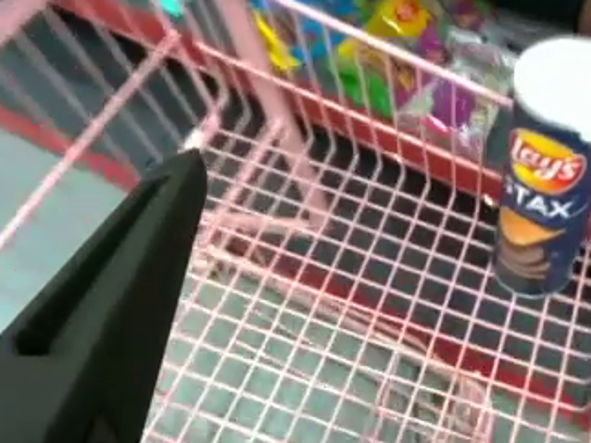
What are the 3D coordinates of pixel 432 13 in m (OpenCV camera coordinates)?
(0.177, -0.266, 0.729)

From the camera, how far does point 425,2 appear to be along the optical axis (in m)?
0.739

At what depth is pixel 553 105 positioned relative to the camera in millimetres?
299

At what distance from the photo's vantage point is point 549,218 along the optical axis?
363mm

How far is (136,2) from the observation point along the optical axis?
0.775m

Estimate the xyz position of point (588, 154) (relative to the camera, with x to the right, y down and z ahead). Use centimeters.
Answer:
(16.5, -3.7, 30.9)

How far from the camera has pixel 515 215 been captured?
38.1 cm

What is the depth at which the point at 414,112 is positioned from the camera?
66.3cm

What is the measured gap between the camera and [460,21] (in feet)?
2.370

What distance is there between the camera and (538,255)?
0.402 m

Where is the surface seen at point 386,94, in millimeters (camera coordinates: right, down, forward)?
(110, -149, 682)

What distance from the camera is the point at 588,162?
31.3 centimetres
